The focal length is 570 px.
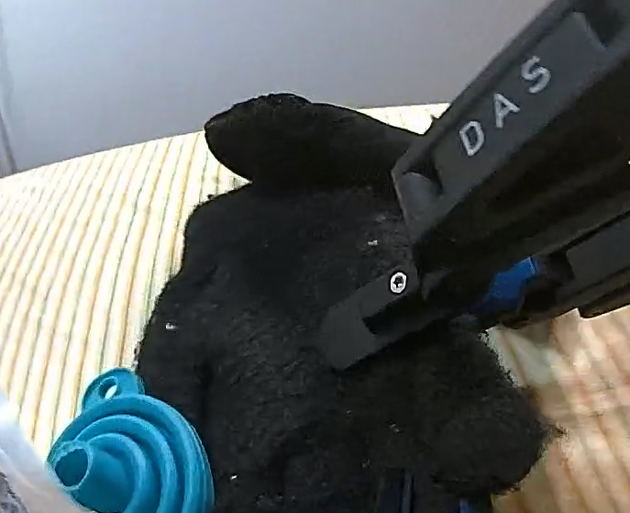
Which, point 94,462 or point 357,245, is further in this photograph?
point 357,245

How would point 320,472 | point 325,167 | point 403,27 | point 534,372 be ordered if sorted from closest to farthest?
point 320,472 → point 534,372 → point 325,167 → point 403,27

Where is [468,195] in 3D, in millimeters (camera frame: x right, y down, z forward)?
(24, -10, 88)

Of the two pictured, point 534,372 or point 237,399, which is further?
point 534,372

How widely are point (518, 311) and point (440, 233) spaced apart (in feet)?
0.206

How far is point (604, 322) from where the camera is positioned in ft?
0.643

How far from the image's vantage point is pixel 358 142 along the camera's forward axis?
21.1 centimetres

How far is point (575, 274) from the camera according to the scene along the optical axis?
0.146m

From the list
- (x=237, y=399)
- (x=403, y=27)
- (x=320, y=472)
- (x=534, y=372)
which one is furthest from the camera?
(x=403, y=27)

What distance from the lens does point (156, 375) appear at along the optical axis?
0.175 m

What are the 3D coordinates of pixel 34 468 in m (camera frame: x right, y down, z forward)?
(-0.069, 0.046, 0.117)

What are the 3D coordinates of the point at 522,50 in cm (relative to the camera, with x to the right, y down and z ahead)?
(2.7, -3.0, 7.2)

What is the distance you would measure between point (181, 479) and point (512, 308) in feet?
0.330

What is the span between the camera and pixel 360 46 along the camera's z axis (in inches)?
26.72

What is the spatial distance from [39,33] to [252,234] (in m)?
0.594

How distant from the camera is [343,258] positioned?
185 millimetres

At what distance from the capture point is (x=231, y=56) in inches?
26.35

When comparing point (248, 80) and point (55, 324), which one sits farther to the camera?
point (248, 80)

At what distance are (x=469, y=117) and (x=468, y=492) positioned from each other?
7.9 centimetres

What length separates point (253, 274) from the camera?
7.50 inches

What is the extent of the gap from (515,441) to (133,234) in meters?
0.215

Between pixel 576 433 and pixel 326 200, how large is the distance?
0.120 m

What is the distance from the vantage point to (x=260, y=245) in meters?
0.201
